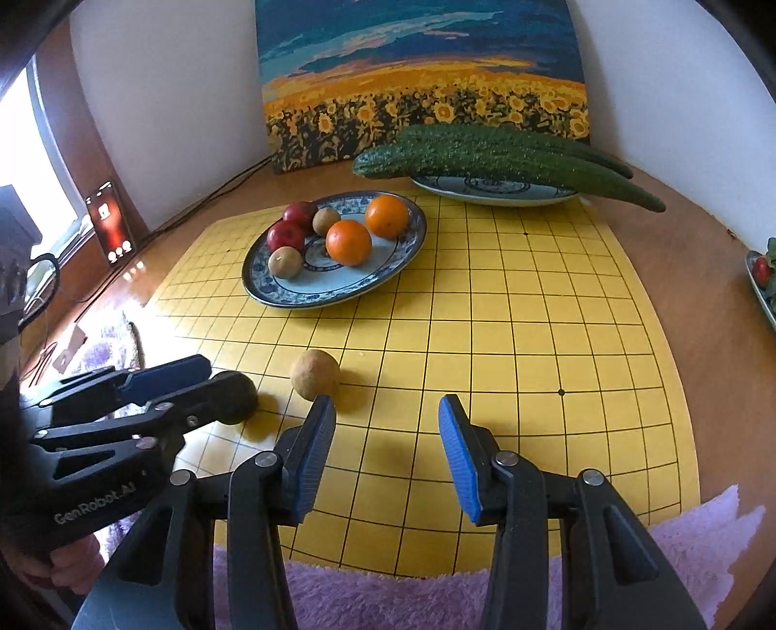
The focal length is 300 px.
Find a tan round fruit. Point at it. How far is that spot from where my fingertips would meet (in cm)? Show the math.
Where the fingertips would meet: pixel (391, 407), depth ≈ 12.9 cm
Tan round fruit: pixel (316, 370), depth ≈ 13.7 cm
Ahead = object depth − fingertip depth = 13.7 − 12.9 = 0.8 cm
Right of the fingertips ≈ -3.5 cm
Down from the fingertips ≈ -1.5 cm
Distance = √(ahead² + right² + down²) = √(0.8² + (-3.5)² + (-1.5)²) = 3.9 cm
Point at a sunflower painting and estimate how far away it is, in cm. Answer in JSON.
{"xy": [351, 73], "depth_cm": 31.2}
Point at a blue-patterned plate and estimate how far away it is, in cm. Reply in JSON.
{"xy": [324, 283], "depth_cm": 20.3}
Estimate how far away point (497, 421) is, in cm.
12.7
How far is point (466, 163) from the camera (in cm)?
21.1
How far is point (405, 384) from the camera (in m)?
0.149
